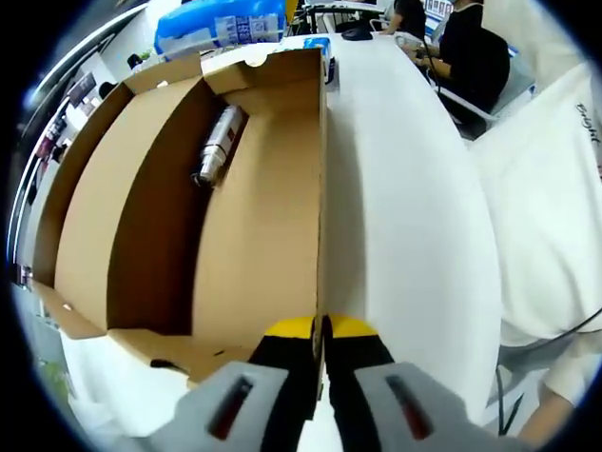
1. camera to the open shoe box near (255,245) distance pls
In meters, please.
Around 0.178 m.
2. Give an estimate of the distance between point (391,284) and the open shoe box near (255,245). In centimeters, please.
Around 12.3 cm.
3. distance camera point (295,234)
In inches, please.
Estimated at 6.9 in.
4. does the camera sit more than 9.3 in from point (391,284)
No.
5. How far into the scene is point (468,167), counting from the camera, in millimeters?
The depth is 174 mm.
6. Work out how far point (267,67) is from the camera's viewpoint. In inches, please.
7.0 in.
